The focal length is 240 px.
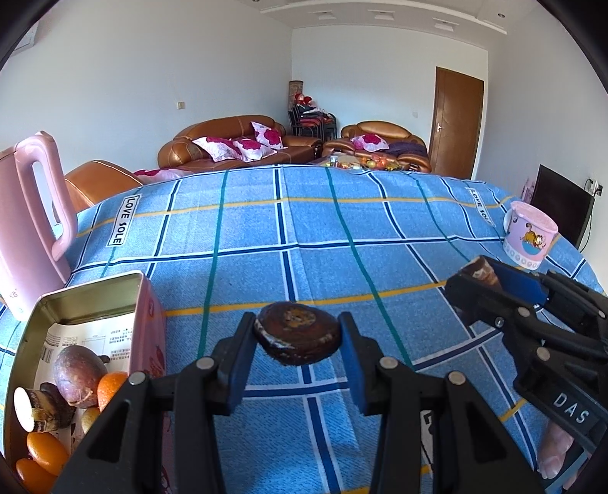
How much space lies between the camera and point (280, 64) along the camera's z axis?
10.455 ft

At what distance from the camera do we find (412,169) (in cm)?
271.1

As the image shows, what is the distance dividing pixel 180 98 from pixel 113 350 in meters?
2.761

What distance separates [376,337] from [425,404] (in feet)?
0.378

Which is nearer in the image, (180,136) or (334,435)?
(334,435)

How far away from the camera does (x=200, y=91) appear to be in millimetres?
2130

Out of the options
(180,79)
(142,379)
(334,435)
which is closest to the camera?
(142,379)

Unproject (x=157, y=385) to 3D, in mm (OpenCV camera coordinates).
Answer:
(-53, 49, 61)

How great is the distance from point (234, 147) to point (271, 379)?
7.722 feet

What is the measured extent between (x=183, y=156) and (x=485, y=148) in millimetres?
4372

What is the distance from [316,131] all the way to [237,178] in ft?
11.815

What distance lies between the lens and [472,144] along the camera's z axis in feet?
9.863

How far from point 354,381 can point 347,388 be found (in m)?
0.074

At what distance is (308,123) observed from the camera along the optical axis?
343.1cm

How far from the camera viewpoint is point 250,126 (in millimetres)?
2693

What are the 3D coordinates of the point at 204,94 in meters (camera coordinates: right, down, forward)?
(-1.167, -1.844, 2.195)

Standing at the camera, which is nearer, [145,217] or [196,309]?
[196,309]

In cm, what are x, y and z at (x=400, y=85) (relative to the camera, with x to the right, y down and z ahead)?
(161.4, -271.5, 301.5)

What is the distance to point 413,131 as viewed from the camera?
3.323 metres

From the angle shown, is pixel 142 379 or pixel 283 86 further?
pixel 283 86

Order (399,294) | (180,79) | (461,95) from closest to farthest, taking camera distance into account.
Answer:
(399,294) → (180,79) → (461,95)

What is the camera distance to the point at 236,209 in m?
0.294

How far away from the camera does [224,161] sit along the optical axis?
1858mm
